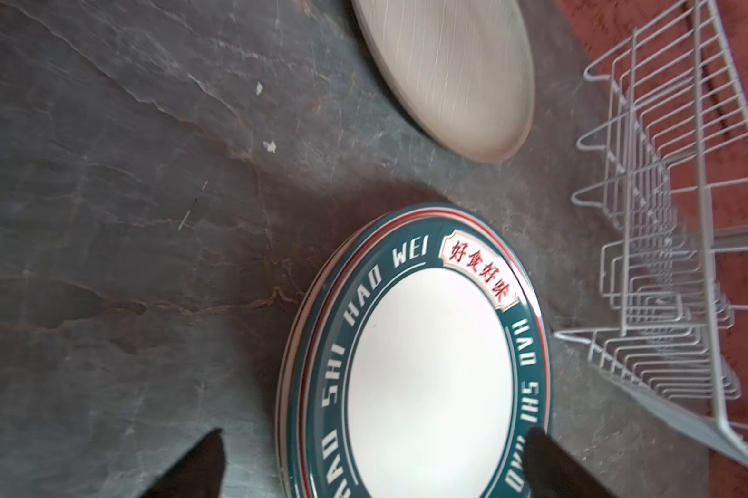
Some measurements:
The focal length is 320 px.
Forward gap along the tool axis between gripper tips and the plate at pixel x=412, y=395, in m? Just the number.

0.073

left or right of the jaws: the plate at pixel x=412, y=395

right

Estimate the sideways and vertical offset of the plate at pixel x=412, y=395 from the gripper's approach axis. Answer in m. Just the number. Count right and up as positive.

[0.023, -0.061]

